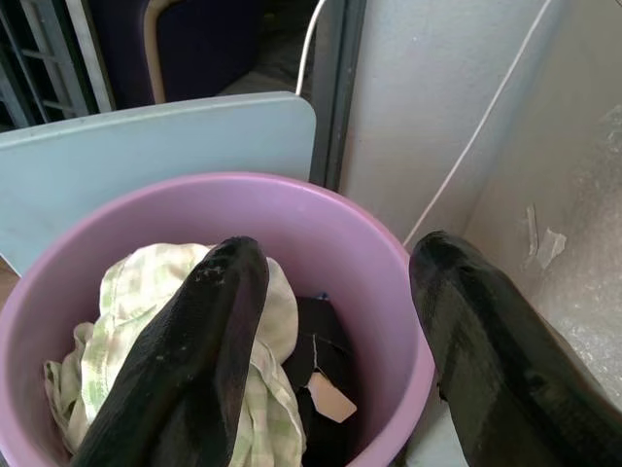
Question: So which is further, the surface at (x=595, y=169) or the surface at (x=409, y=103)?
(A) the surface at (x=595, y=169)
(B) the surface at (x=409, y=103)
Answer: (B)

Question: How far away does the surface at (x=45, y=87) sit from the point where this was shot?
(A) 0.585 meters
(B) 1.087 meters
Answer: (B)

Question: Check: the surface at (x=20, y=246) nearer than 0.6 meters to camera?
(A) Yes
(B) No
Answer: (A)

